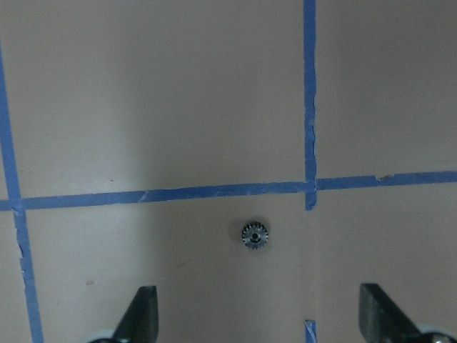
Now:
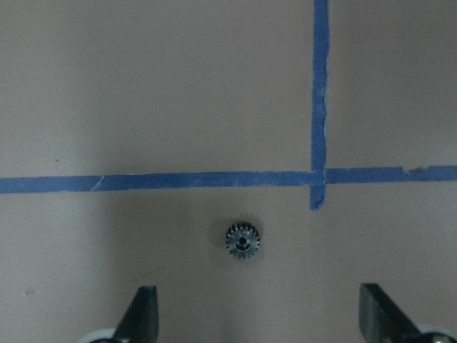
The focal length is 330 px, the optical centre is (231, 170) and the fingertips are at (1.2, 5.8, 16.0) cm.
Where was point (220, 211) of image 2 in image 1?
[236, 214]
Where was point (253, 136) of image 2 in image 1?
[260, 156]
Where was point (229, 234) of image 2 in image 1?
[244, 231]
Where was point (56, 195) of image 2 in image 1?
[111, 207]
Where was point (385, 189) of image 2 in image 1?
[363, 193]
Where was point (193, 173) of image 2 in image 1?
[216, 186]
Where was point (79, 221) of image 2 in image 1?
[129, 226]
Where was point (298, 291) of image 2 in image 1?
[299, 274]
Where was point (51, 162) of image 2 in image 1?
[107, 182]
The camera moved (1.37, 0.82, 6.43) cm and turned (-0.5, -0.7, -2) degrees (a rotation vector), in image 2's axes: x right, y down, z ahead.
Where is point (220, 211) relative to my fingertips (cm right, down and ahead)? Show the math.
In image 1: (236, 214)
Lens distortion: small
Corrected for the turn = (236, 214) rotated by (0.5, 0.7, 2) degrees = (239, 211)
Parallax in x = 239 - 220 = 19 px
Pixels from centre = 239 - 231 = 8 px
Depth = (focal length × move right - pixels from centre × move ahead) / parallax = (330 × 1.37 - 8 × 6.43) / 19 = (452.1 - 51.44) / 19 = 400.66 / 19 = 21.1 cm
Right of the camera = (x - centre x) × depth / focal length = (220 - 231) × 21.1 / 330 = -0.7 cm
Down from the camera = (y - centre y) × depth / focal length = (211 - 170) × 21.1 / 330 = 2.6 cm
From the fingertips = (right, down, depth) - fingertips = (-0.7, 2.6, 21.1) - (1.2, 5.8, 16.0) = (-1.9, -3.2, 5.1) cm
Between the fingers? no
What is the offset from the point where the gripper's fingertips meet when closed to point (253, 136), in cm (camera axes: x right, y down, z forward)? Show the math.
In image 1: (260, 156)
Lens distortion: small
Corrected for the turn = (260, 156) rotated by (0.5, 0.7, 2) degrees = (265, 154)
Parallax in y = 154 - 136 = 18 px
Pixels from centre = 154 - 170 = -16 px
Depth = (focal length × move down - pixels from centre × move ahead) / parallax = (330 × 0.82 - (-16) × 6.43) / 18 = (270.6 - (-102.88)) / 18 = 373.48 / 18 = 20.7 cm
Right of the camera = (x - centre x) × depth / focal length = (253 - 231) × 20.7 / 330 = 1.4 cm
Down from the camera = (y - centre y) × depth / focal length = (136 - 170) × 20.7 / 330 = -2.1 cm
From the fingertips = (right, down, depth) - fingertips = (1.4, -2.1, 20.7) - (1.2, 5.8, 16.0) = (0.2, -7.9, 4.7) cm
Between the fingers? no
